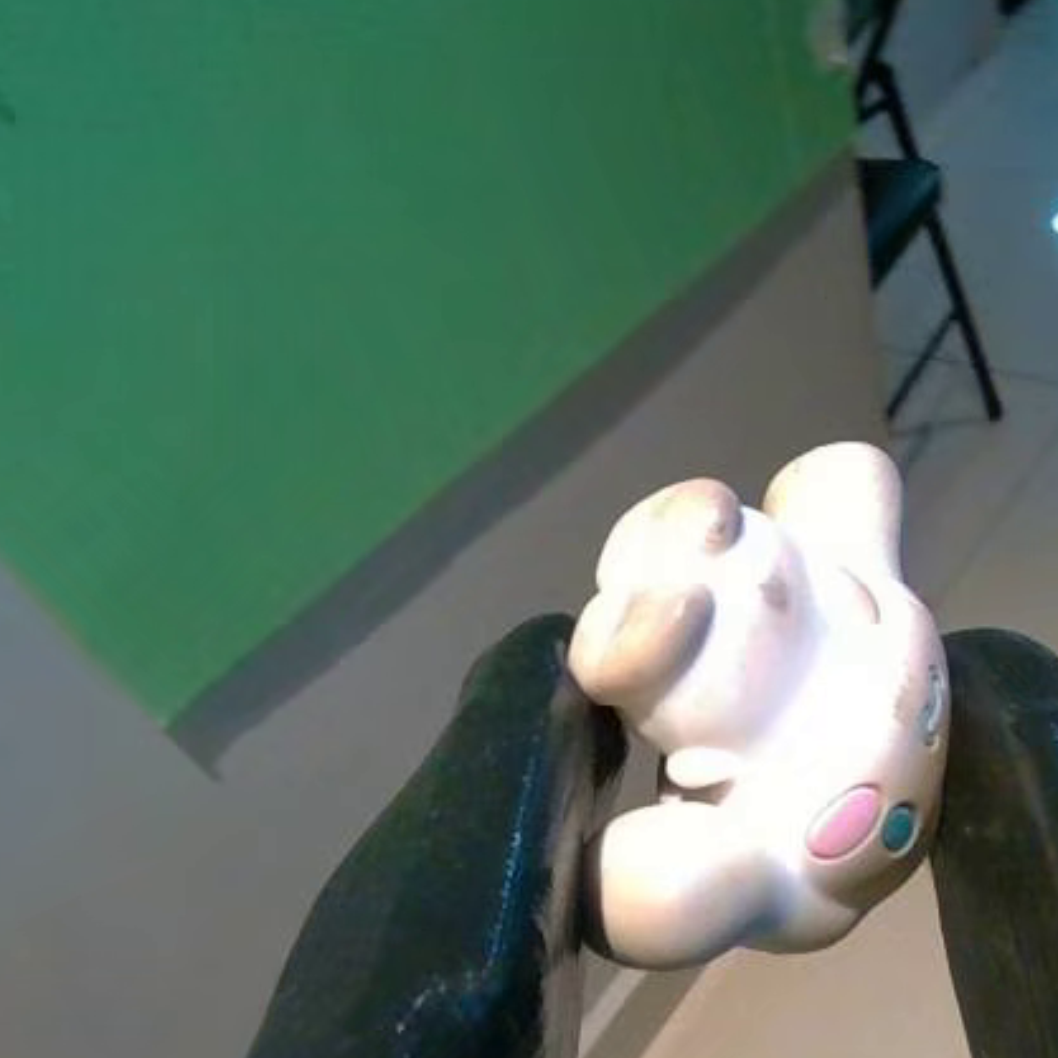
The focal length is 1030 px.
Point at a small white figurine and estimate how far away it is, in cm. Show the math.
Pixel: (767, 711)
Endpoints: (734, 496), (790, 952)
Size in pixels = √((790 - 734)² + (952 - 496)²) = 459 px
Physical size ≈ 3.7 cm
Distance from the camera = focal length × physical size / size in pixels = 1030 × 3.7 / 459 = 8.3 cm
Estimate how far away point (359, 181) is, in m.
0.46
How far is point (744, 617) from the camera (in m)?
0.08
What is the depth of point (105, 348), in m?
0.40
